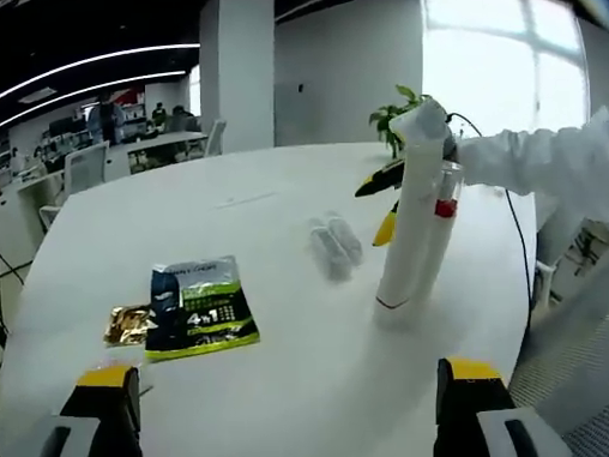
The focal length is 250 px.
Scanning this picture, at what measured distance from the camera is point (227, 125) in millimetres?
2777

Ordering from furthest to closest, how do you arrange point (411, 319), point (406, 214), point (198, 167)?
1. point (198, 167)
2. point (411, 319)
3. point (406, 214)

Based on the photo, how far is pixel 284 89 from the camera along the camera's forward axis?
3697 mm

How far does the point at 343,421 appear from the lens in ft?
0.510

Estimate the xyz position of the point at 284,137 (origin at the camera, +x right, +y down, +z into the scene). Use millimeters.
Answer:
(-307, -1507, 4010)

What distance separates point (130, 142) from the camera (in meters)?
2.351

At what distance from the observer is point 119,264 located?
320mm

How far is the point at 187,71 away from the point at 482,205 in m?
6.718

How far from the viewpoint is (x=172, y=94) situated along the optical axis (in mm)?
5048

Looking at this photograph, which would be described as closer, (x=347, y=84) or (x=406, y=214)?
(x=406, y=214)

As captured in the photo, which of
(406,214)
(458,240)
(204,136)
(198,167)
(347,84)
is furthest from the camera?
(347,84)

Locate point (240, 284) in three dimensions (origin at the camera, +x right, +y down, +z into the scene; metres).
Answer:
(-0.078, 0.069, 0.299)

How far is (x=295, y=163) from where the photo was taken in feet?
2.989

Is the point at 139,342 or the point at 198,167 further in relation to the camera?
the point at 198,167

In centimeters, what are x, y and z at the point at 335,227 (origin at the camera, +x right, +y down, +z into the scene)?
(4.7, -0.2, 39.3)

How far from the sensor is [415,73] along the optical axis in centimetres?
215.7

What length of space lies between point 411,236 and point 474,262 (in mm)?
272

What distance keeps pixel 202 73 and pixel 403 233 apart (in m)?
3.617

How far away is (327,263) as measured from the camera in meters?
0.354

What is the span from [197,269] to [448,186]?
1.038 feet

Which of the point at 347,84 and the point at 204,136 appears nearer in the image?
the point at 204,136

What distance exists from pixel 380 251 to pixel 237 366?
275 millimetres

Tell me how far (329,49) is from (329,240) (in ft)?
11.699
